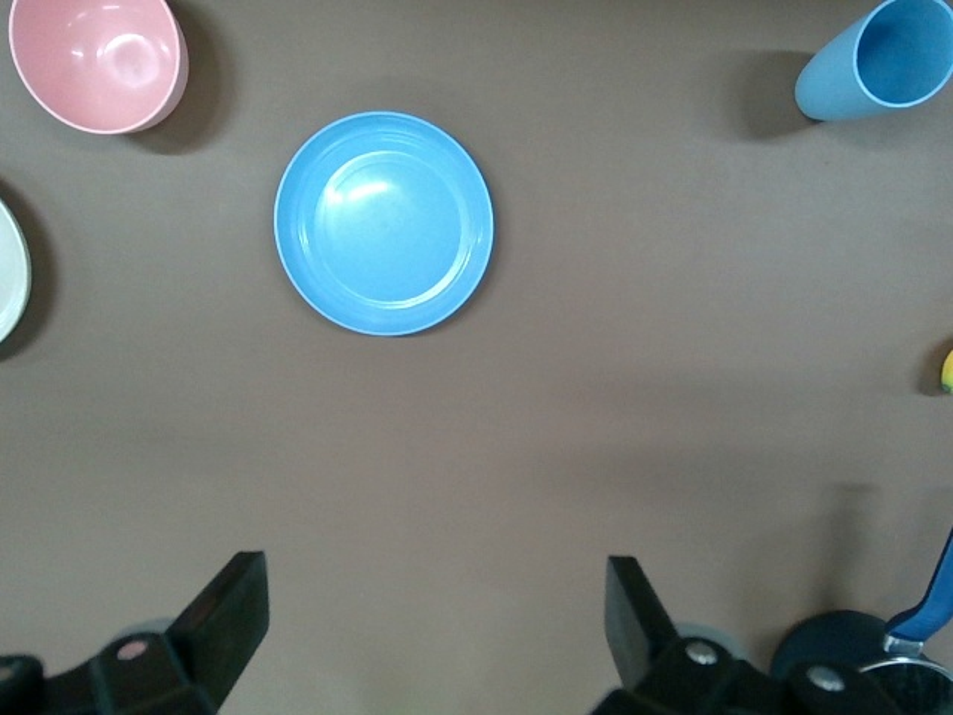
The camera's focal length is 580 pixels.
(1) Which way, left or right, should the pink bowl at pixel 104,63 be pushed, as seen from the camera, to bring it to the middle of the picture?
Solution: right
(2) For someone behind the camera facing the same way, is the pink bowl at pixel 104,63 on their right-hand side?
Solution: no
